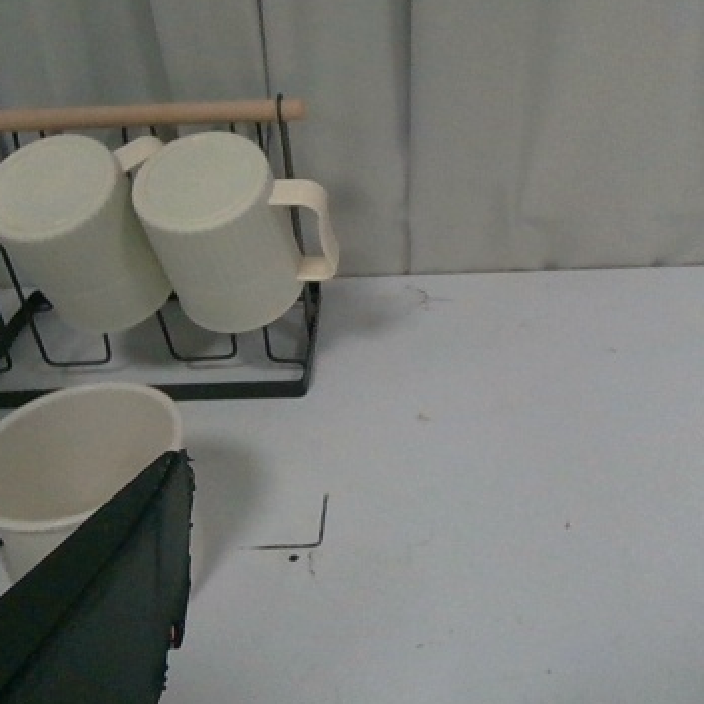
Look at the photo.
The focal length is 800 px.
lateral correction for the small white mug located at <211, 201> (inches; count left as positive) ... +4.7
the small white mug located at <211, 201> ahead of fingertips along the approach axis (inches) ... 12.3
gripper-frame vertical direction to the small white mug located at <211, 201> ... down
